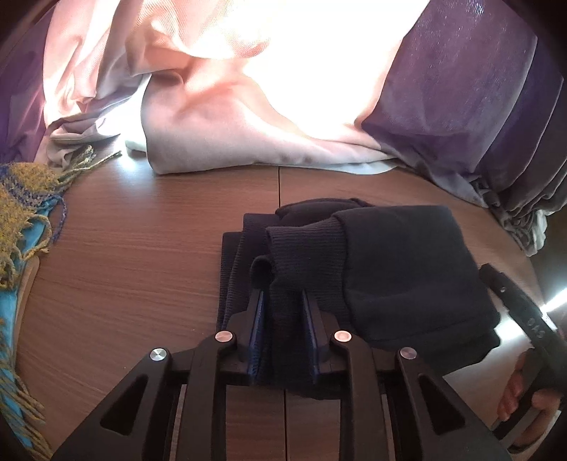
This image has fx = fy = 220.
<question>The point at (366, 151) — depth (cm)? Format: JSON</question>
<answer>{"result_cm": 29.9}</answer>
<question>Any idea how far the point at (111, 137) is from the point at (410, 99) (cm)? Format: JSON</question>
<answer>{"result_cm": 46.5}</answer>
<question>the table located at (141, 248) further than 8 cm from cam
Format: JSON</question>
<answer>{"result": true}</answer>
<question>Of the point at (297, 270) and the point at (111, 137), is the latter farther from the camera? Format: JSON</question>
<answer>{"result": true}</answer>
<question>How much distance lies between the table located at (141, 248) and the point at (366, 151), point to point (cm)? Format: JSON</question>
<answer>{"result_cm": 32.3}</answer>
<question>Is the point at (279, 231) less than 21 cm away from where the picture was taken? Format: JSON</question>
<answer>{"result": true}</answer>
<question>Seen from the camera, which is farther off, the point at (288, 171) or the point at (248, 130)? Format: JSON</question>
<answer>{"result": "point at (288, 171)"}</answer>
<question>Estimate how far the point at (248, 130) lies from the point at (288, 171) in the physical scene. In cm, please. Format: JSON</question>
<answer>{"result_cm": 7.3}</answer>
